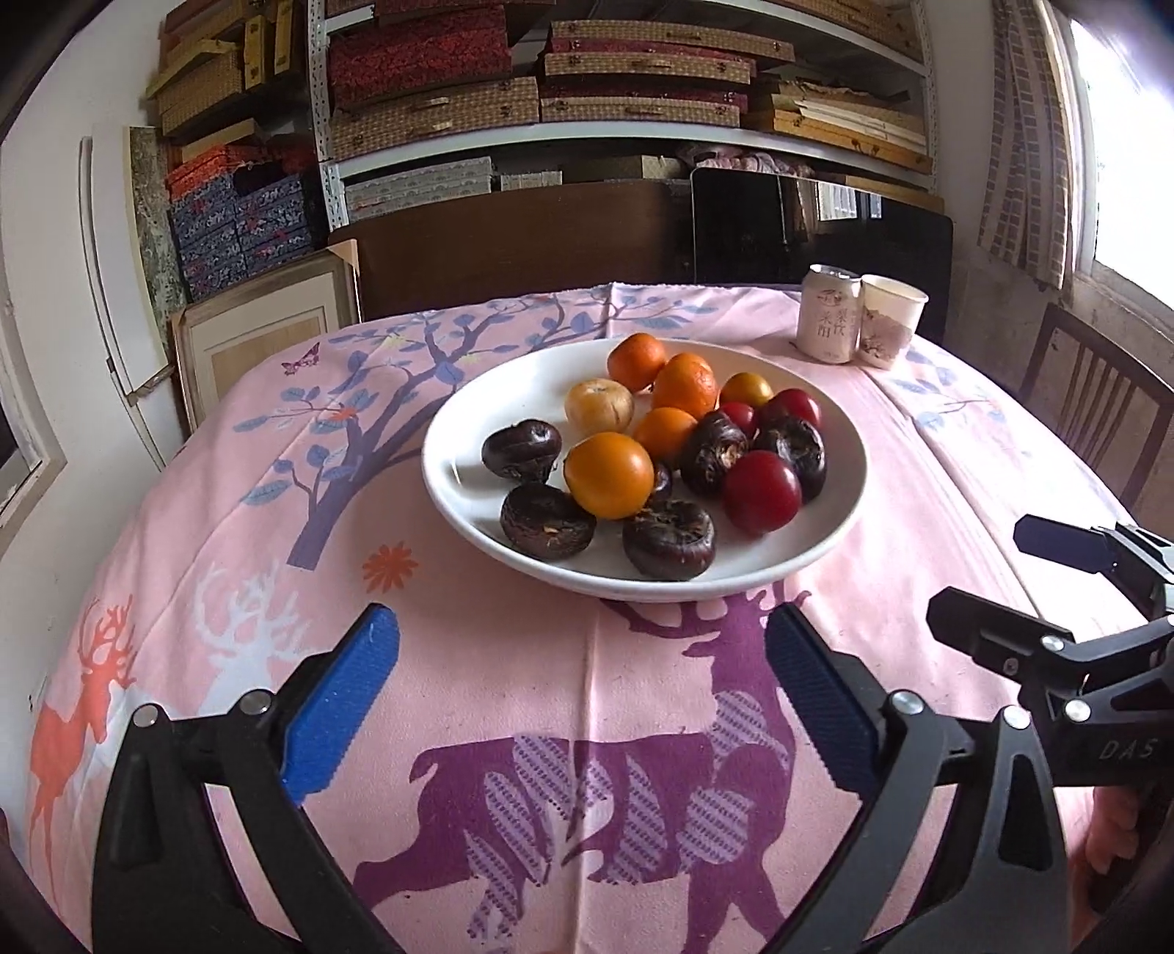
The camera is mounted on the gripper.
If pixel size alone were used to judge real size, would that method overestimate or underestimate the paper cup relative to the orange round fruit at pixel x=609, y=472? -> underestimate
If this photo were rotated a full 360 degrees, would the paper cup end up to the right or left of the orange round fruit at pixel x=609, y=472? -> right
Where would the paper cup land, bottom or top, once the image is given a quarter-turn counterclockwise? -> top
If the paper cup were put where the orange round fruit at pixel x=609, y=472 is and the orange round fruit at pixel x=609, y=472 where the paper cup is, would the orange round fruit at pixel x=609, y=472 be moving away from the camera? -> yes
